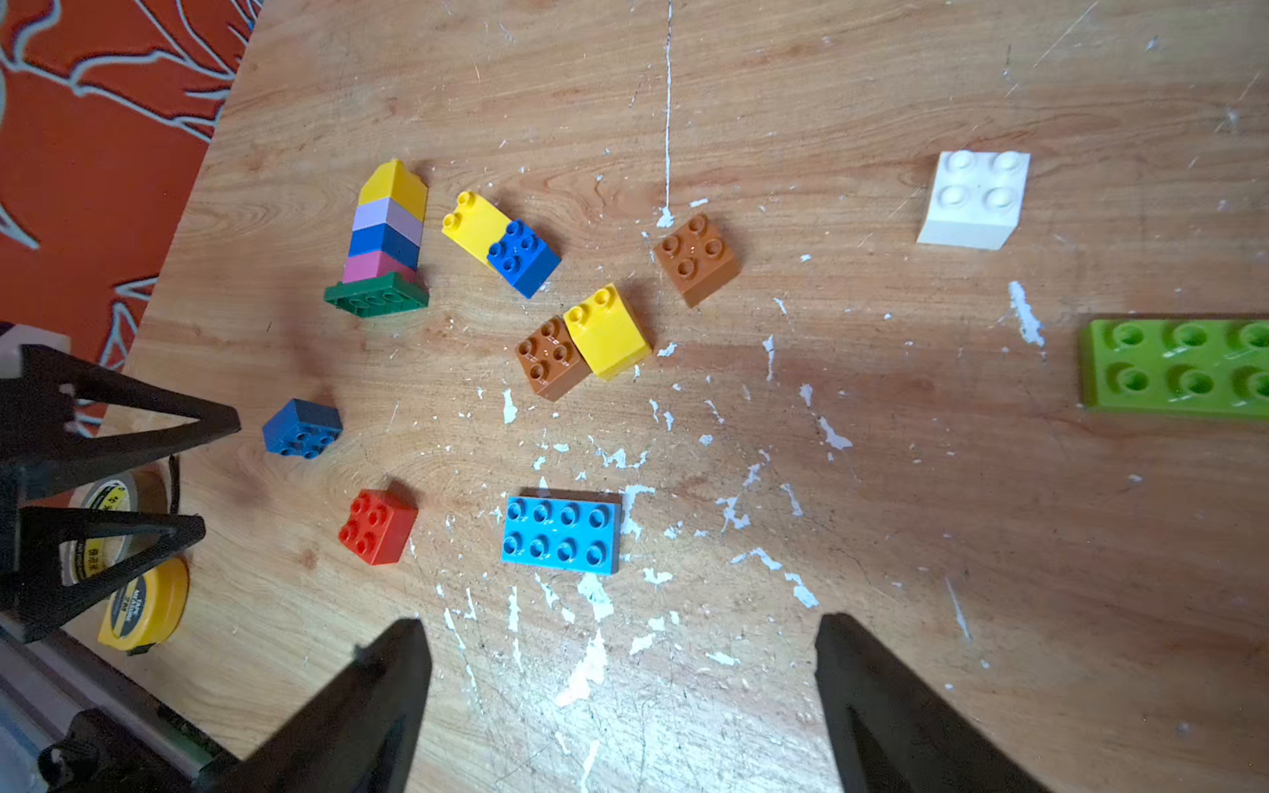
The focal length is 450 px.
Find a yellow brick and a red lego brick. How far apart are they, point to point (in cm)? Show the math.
Yellow brick: at (605, 334), depth ≈ 23.2 cm
Red lego brick: at (381, 519), depth ≈ 25.7 cm
Gap in the image plane ≈ 16.3 cm
Depth gap = 25.7 - 23.2 = 2.5 cm
Straight-line distance = √(gap in the image plane² + depth gap²) = √(16.3² + 2.5²) = 16.5 cm
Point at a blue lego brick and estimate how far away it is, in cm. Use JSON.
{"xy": [562, 532], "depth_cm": 22.9}
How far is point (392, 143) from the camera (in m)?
0.383
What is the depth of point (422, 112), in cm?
37.9
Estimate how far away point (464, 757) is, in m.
0.228
